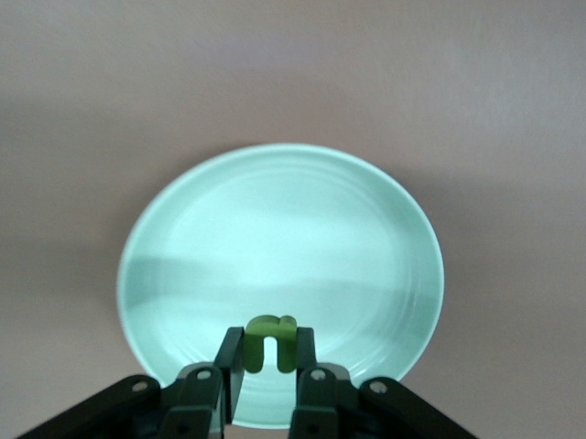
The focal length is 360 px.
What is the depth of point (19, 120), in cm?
19.5
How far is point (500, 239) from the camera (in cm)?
24.4
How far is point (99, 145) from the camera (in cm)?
20.3
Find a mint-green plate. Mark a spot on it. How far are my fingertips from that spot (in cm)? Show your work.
Where the fingertips would meet: pixel (271, 349), depth ≈ 16.4 cm
Mint-green plate: pixel (302, 232), depth ≈ 22.4 cm
Ahead = object depth − fingertip depth = 22.4 − 16.4 = 6.0 cm
Right of the fingertips ≈ 1.5 cm
Down from the fingertips ≈ -5.2 cm
Distance = √(ahead² + right² + down²) = √(6.0² + 1.5² + (-5.2)²) = 8.1 cm
